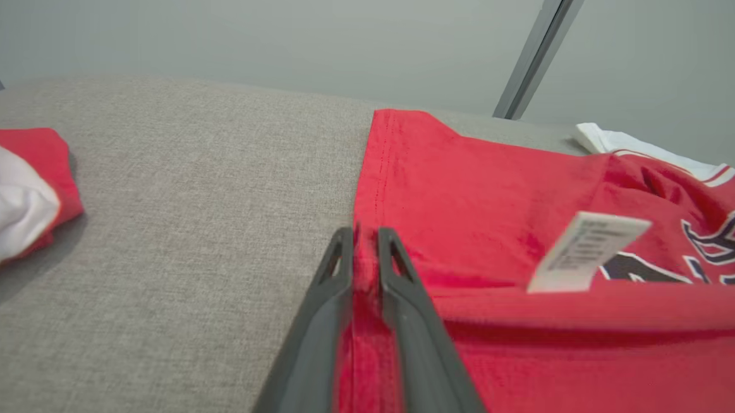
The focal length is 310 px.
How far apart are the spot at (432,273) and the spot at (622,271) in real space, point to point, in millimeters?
Roughly 103 mm in a straight line.

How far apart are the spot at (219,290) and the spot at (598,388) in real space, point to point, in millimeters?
Roughly 153 mm in a straight line.

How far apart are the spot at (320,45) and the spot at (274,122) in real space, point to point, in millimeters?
Roughly 318 mm in a straight line.

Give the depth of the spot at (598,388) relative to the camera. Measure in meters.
That's 0.114 m.

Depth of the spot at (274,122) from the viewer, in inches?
9.6 in or so.

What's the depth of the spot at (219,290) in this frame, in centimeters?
Looks like 13.4 cm.

